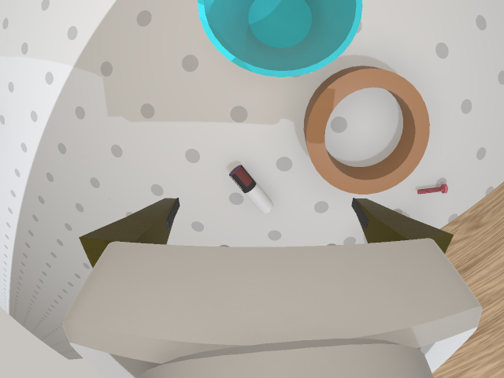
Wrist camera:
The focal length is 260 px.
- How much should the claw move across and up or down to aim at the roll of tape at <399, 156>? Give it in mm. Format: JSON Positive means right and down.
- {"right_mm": 117, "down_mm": -8}
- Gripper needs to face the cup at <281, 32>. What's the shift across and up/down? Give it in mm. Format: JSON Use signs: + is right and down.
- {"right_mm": 12, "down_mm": -98}
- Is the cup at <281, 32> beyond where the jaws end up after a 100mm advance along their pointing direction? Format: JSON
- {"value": false}
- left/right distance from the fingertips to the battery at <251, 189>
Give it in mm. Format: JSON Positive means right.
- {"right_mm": -9}
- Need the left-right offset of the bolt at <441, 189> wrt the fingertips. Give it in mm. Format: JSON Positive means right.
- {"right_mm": 183}
